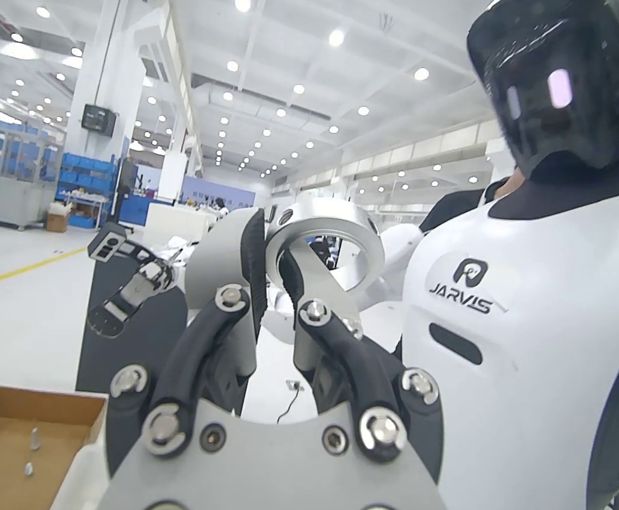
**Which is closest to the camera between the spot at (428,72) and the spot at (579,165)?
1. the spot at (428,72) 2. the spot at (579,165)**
2

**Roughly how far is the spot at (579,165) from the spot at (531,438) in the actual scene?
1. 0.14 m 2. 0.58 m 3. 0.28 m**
3

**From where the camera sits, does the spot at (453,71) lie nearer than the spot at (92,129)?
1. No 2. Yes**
1

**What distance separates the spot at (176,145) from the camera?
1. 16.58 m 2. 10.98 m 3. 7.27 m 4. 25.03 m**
3

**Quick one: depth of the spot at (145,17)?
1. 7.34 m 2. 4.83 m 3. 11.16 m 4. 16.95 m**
2

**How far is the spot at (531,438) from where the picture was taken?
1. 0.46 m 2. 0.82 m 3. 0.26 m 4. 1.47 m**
3

